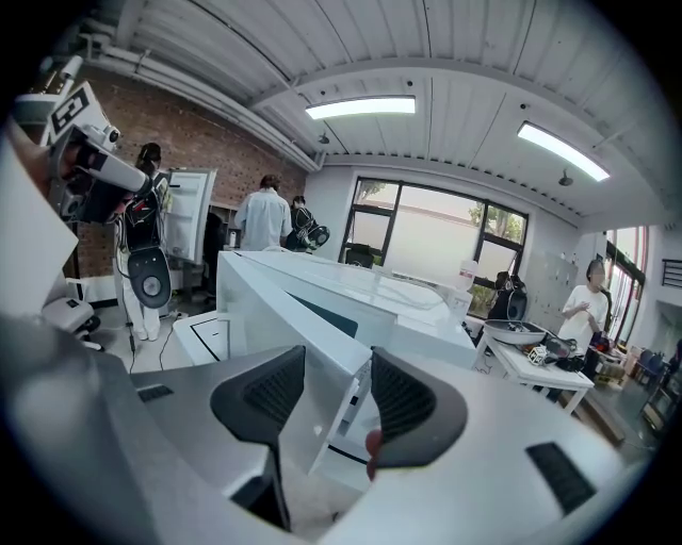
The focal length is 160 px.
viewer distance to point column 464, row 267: 7.0 feet
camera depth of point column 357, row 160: 9.3 feet
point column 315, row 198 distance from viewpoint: 11.3 feet
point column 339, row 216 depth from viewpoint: 10.8 feet
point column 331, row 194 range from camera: 10.8 feet
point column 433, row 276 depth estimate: 9.5 feet
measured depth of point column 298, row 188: 10.9 feet
